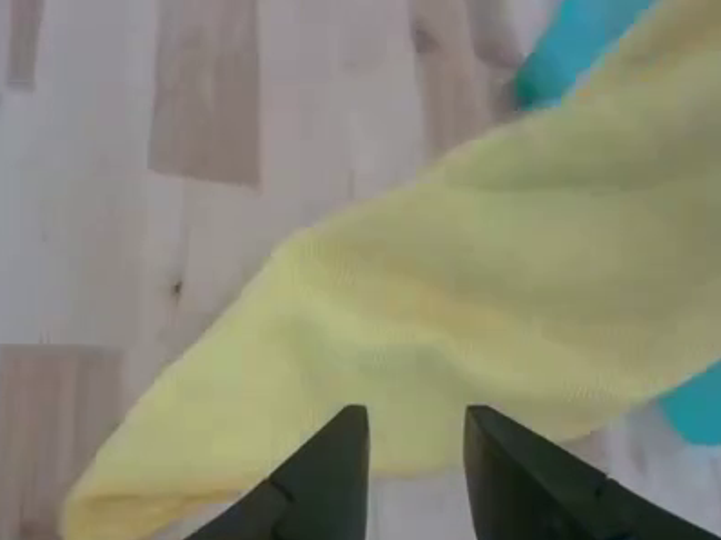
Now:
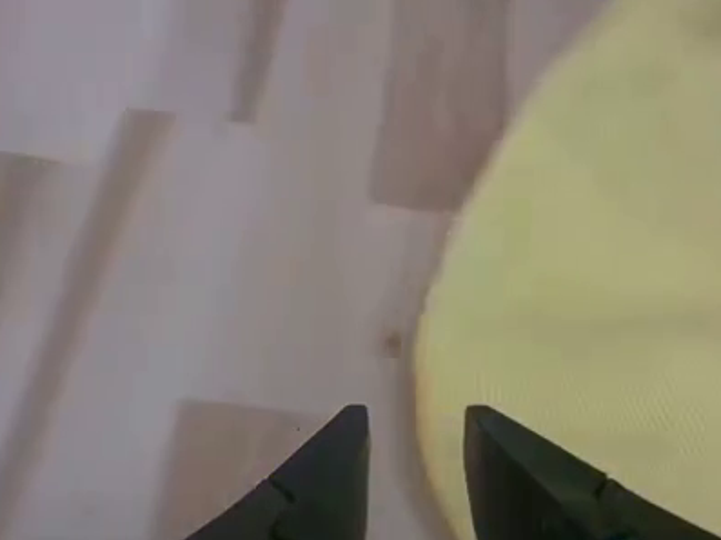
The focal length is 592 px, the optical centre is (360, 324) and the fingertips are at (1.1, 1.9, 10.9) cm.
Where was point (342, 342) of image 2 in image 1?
[135, 290]
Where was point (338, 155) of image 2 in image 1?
[116, 125]
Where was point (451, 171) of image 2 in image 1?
[218, 145]
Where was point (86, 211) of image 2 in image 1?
out of view
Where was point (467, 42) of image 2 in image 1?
[225, 30]
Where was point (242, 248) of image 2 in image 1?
[35, 209]
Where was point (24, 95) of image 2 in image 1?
out of view
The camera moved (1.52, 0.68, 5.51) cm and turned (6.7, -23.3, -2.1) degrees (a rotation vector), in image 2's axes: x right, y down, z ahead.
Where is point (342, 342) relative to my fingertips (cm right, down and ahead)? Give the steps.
Match in image 1: (135, 290)
Lens distortion: small
With the camera's turn undone = (135, 290) rotated by (-6.7, 23.3, 2.1) degrees = (386, 357)
Parallax in x = 386 - 342 = 44 px
Pixels from centre = 386 - 360 = 26 px
Depth = (focal length * move right - pixels from centre * move ahead) / parallax = (592 * 1.52 - 26 * 5.51) / 44 = (899.84 - 143.26) / 44 = 756.58 / 44 = 17.2 cm
Right of the camera = (x - centre x) * depth / focal length = (342 - 360) * 17.2 / 592 = -0.5 cm
Down from the camera = (y - centre y) * depth / focal length = (342 - 324) * 17.2 / 592 = 0.5 cm
From the fingertips = (right, down, depth) - fingertips = (-0.5, 0.5, 17.2) - (1.1, 1.9, 10.9) = (-1.6, -1.4, 6.3) cm
Between the fingers? no
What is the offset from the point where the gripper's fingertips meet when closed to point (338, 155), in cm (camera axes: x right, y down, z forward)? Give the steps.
Match in image 1: (116, 125)
Lens distortion: small
With the camera's turn undone = (116, 125) rotated by (-6.7, 23.3, 2.1) degrees = (378, 208)
Parallax in y = 208 - 155 = 53 px
Pixels from centre = 208 - 324 = -116 px
Depth = (focal length * move down - pixels from centre * move ahead) / parallax = (592 * 0.68 - (-116) * 5.51) / 53 = (402.56 - (-639.16)) / 53 = 1041.72 / 53 = 19.7 cm
Right of the camera = (x - centre x) * depth / focal length = (338 - 360) * 19.7 / 592 = -0.7 cm
Down from the camera = (y - centre y) * depth / focal length = (155 - 324) * 19.7 / 592 = -5.6 cm
From the fingertips = (right, down, depth) - fingertips = (-0.7, -5.6, 19.7) - (1.1, 1.9, 10.9) = (-1.8, -7.5, 8.8) cm
Between the fingers? no
